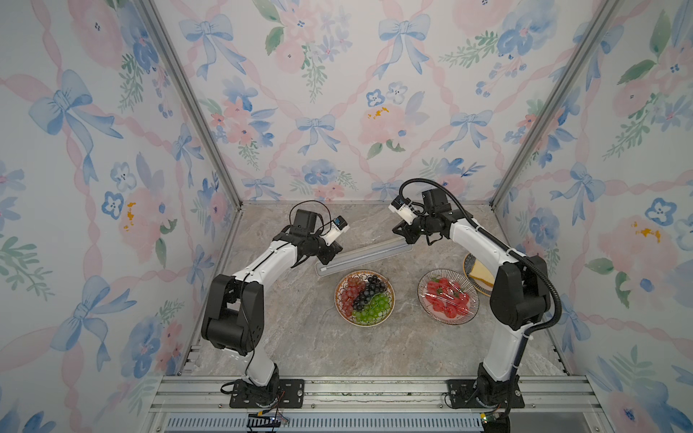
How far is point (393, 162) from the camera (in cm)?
110.8
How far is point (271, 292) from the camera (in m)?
0.952
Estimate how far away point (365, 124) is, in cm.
98.4
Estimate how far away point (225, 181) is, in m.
1.137
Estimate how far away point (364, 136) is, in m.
1.021
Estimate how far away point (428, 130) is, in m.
1.003
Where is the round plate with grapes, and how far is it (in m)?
(362, 295), 0.901 m
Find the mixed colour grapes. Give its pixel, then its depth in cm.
(361, 295), 90.2 cm
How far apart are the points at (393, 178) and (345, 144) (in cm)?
26.7
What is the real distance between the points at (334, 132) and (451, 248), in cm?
64.5
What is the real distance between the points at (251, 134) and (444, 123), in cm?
71.5
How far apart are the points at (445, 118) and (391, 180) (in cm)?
33.0
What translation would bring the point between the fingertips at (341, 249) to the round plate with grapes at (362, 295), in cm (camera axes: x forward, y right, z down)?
-1.4, 7.3, 15.2
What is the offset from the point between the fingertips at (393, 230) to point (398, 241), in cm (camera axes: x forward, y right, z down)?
3.7, 2.4, 4.0
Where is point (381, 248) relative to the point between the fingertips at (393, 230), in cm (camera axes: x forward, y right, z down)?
3.0, -3.8, 6.3
